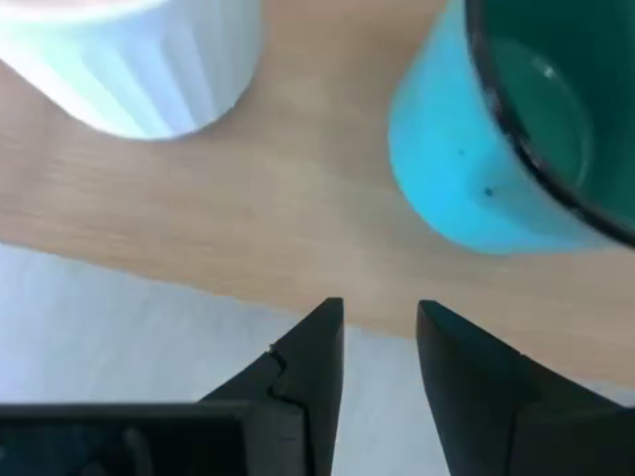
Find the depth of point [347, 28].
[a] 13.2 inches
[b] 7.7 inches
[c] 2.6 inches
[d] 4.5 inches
[b] 7.7 inches
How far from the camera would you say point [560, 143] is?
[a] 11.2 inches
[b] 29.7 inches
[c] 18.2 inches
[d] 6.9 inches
[d] 6.9 inches
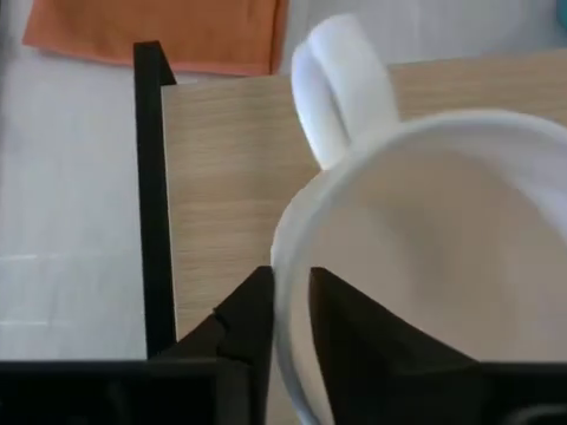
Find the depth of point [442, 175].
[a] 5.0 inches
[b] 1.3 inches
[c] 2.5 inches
[a] 5.0 inches
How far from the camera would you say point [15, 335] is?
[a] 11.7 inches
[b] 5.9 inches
[a] 11.7 inches
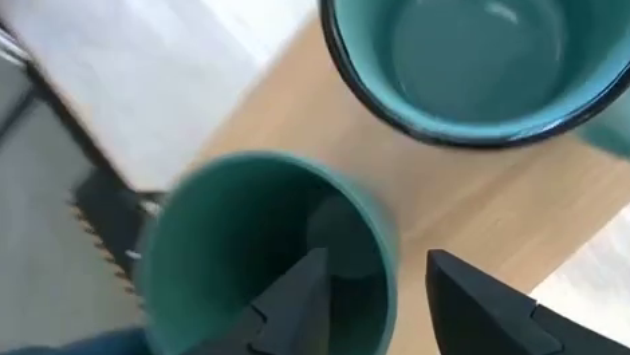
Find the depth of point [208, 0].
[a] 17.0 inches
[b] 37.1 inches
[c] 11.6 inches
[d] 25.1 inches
[a] 17.0 inches
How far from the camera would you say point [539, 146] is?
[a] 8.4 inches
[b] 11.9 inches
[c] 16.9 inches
[a] 8.4 inches
